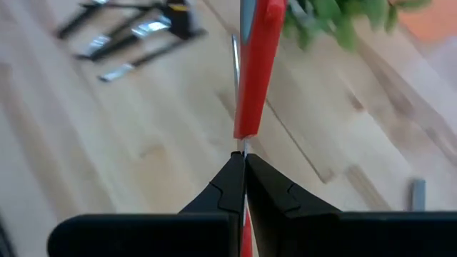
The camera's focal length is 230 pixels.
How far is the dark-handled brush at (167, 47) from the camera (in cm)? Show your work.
Physical size ≈ 14.8 cm
Edges: (102, 80), (203, 30)
Size in the image = sqrt((203 - 102)^2 + (80 - 30)^2) = 113 px
Distance = focal length * physical size / size in the image = 230 * 14.8 / 113 = 30.1 cm
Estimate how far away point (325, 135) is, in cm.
26.3
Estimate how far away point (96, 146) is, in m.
0.29
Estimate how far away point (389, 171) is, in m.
0.25
